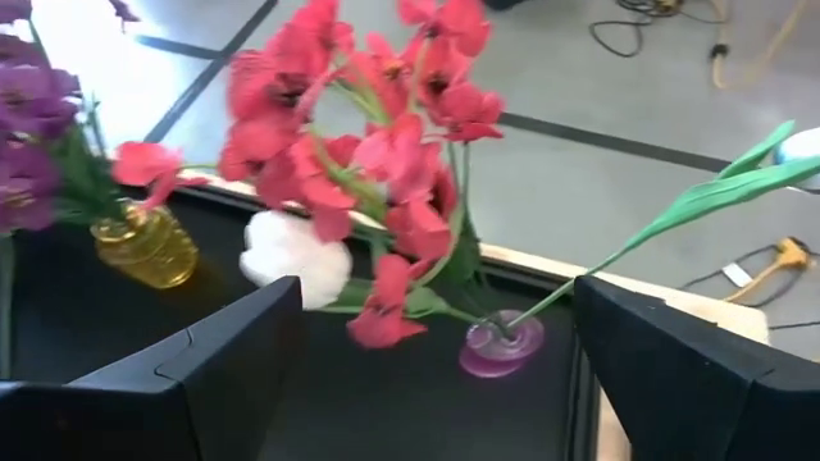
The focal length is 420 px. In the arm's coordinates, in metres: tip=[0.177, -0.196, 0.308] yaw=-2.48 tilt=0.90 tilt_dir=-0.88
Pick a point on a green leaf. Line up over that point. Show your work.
Green leaf: pixel (698, 199)
Going straight down, the gripper lands at: (432, 427)
Gap right in the picture ≈ 0.164 m
Gap up in the picture ≈ 0.105 m
Picture right, in the arm's axes = (cos(yaw), sin(yaw)) = (cos(-2.48), sin(-2.48)) = (-0.789, -0.614)
Picture up, in the arm's axes = (-sin(yaw), cos(yaw)) = (0.614, -0.789)
Move = gap right × picture right + gap up × picture up = 0.164 × (-0.789, -0.614) + 0.105 × (0.614, -0.789) = (-0.065, -0.184) m
New position = tip + move = (0.177, -0.196) + (-0.065, -0.184) = (0.112, -0.380) m
Length of the move = √((-0.065)² + (-0.184)²) = 0.195 m
Lined up before the move (within 0.02 m)? 0.195 ≥ 0.02, so no
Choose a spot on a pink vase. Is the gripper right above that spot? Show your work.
Pink vase: pixel (501, 346)
Going straight down, the gripper lands at: (432, 427)
Gap right in the picture ≈ 0.064 m
Gap up in the picture ≈ 0.063 m
Picture right, in the arm's axes = (cos(yaw), sin(yaw)) = (cos(-2.48), sin(-2.48)) = (-0.789, -0.614)
Picture up, in the arm's axes = (-sin(yaw), cos(yaw)) = (0.614, -0.789)
Move = gap right × picture right + gap up × picture up = 0.064 × (-0.789, -0.614) + 0.063 × (0.614, -0.789) = (-0.012, -0.089) m
New position = tip + move = (0.177, -0.196) + (-0.012, -0.089) = (0.165, -0.285) m
Length of the move = √((-0.012)² + (-0.089)²) = 0.090 m
Lined up (within 0.02 m)? 0.090 ≥ 0.02, so no
